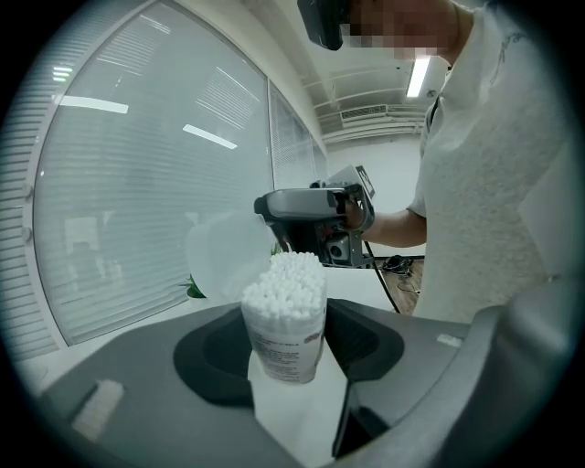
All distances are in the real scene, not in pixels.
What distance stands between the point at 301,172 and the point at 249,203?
868mm

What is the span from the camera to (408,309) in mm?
1111

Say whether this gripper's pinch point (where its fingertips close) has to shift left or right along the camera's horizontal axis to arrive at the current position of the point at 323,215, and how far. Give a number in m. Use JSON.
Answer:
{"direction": "right", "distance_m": 0.024}

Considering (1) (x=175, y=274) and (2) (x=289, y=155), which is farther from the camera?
(2) (x=289, y=155)

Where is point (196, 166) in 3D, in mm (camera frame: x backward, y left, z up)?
(-434, 362, 255)

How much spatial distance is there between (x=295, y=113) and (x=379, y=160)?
2.151 metres

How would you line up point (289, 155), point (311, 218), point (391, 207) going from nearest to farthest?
point (311, 218) → point (289, 155) → point (391, 207)

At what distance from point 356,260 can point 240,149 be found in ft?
2.469

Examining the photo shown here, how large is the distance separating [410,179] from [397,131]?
1039mm

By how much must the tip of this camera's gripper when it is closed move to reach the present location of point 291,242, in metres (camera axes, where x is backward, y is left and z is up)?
(-0.096, 0.010, 0.040)

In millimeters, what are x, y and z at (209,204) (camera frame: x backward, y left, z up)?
(-496, 328, 118)

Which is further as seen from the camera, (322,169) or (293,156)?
(322,169)

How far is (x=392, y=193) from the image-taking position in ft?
7.930

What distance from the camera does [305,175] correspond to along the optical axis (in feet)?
4.897

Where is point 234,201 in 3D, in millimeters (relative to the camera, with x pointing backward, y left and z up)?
(-611, 271, 151)

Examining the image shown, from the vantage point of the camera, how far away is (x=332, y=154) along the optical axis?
2.828 metres

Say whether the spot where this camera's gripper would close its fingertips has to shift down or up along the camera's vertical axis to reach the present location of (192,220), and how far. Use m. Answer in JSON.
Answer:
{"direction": "up", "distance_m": 0.100}

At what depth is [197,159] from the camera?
43.3cm

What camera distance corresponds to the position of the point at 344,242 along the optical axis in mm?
176

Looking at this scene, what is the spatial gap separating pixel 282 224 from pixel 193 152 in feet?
1.701

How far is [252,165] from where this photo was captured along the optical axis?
72.0cm

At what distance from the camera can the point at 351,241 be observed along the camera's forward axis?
17.6 cm

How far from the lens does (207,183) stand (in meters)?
0.480

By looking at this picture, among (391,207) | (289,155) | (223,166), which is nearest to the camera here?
(223,166)

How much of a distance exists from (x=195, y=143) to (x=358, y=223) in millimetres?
622

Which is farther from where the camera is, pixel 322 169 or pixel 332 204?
pixel 322 169

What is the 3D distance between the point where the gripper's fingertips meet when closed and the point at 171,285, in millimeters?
478
